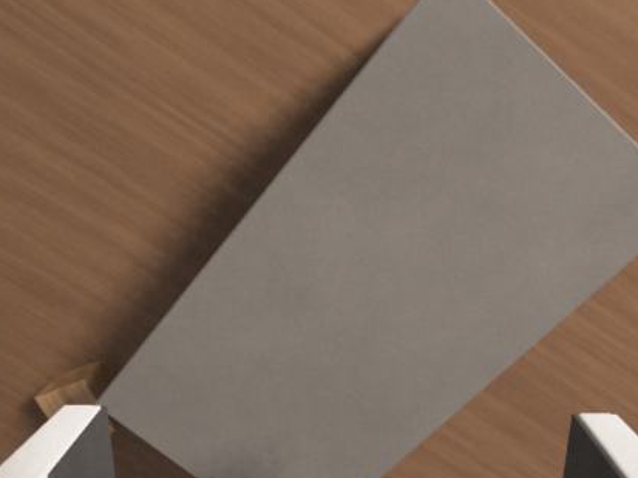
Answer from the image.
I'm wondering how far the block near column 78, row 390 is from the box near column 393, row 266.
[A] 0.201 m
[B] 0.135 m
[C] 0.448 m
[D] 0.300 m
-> A
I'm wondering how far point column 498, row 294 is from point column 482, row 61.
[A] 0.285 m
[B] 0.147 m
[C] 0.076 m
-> C
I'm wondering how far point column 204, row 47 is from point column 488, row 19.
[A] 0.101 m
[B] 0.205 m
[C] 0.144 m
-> C
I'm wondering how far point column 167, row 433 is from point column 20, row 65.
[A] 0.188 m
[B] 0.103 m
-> A
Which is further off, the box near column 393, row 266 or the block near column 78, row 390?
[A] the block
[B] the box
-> A
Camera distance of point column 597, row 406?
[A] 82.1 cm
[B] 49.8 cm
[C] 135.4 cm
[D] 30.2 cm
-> D
